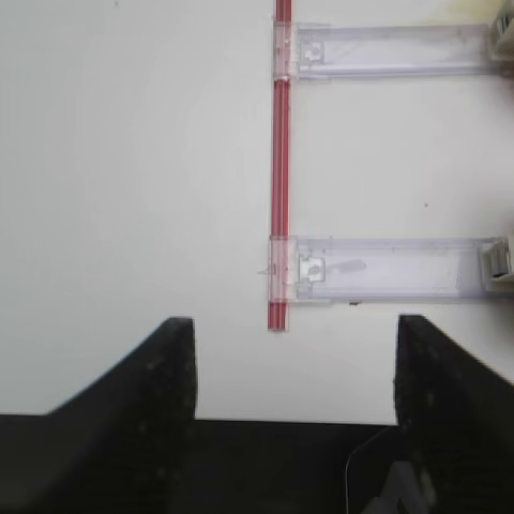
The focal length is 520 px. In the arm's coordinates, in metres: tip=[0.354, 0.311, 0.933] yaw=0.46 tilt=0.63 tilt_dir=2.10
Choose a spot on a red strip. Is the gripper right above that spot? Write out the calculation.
Red strip: at (277, 310)
Going straight down, the gripper lands at: (307, 360)
Gap right in the image ≈ -0.016 m
Gap up in the image ≈ 0.028 m
Image right, in the arm's axes = (cos(yaw), sin(yaw)) = (cos(0.46), sin(0.46)) = (0.896, 0.444)
Image up, in the arm's axes = (-sin(yaw), cos(yaw)) = (-0.444, 0.896)
Move = gap right × image right + gap up × image up = -0.016 × (0.896, 0.444) + 0.028 × (-0.444, 0.896) = (-0.027, 0.018) m
Goal = tip + move = (0.354, 0.311) + (-0.027, 0.018) = (0.327, 0.329) m
Distance to move = √((-0.027)² + 0.018²) = 0.032 m
Lined up (within 0.02 m)? 0.032 ≥ 0.02, so no
